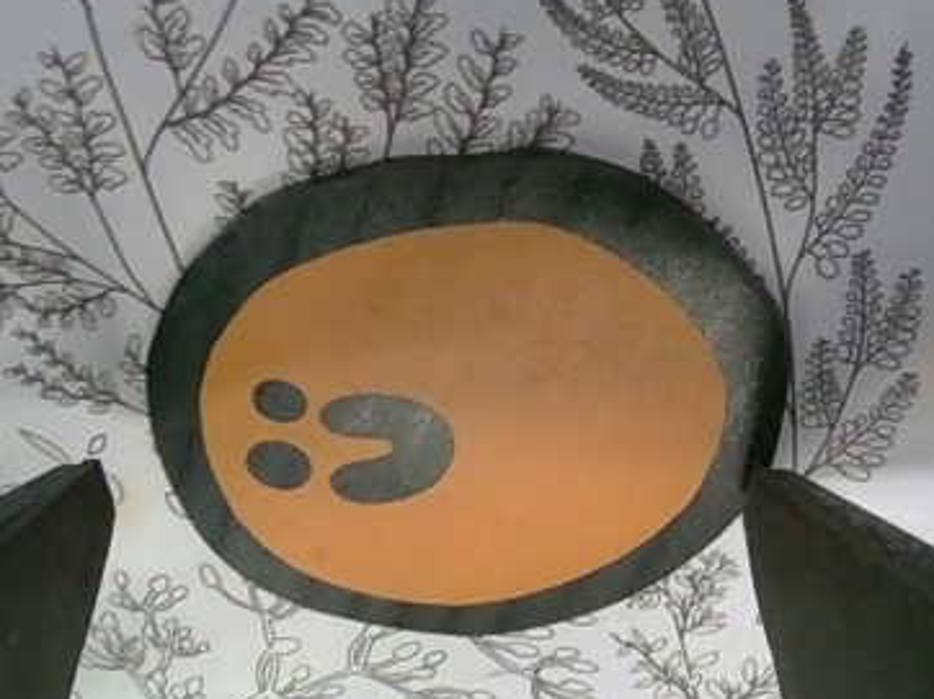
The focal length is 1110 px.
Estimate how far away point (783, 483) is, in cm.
13.4
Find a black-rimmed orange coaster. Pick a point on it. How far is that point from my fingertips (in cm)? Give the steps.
Where the fingertips would meet: at (422, 492), depth: about 14.9 cm
Black-rimmed orange coaster: at (468, 372), depth: about 14.9 cm
Forward = object depth - fingertip depth = 14.9 - 14.9 = 0.0 cm
Right of the fingertips: about 0.6 cm
Down from the fingertips: about -1.6 cm
Total distance = sqrt(forward^2 + right^2 + down^2) = sqrt(0.0^2 + 0.6^2 + (-1.6)^2) = 1.7 cm
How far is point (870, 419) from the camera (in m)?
0.147
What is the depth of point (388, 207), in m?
0.135
